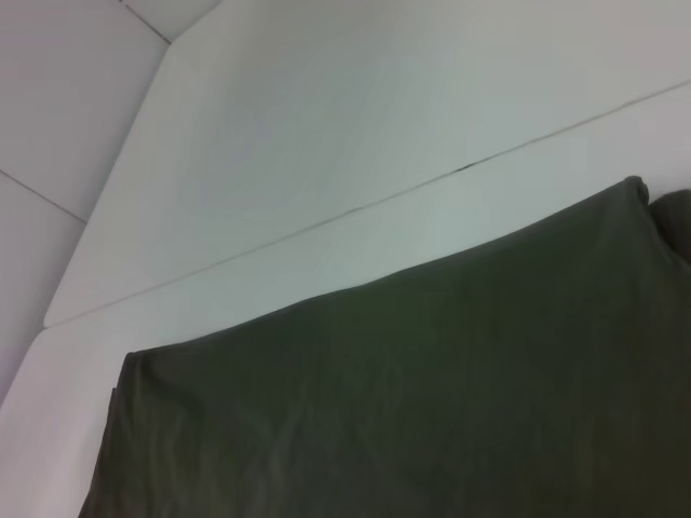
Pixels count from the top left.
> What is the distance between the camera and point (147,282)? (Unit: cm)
74.7 centimeters
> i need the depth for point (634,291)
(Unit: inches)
12.6 inches
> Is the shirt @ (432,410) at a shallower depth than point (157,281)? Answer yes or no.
yes
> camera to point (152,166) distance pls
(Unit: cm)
94.5 centimeters
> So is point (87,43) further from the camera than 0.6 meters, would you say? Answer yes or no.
yes
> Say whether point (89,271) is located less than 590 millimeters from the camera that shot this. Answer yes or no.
no
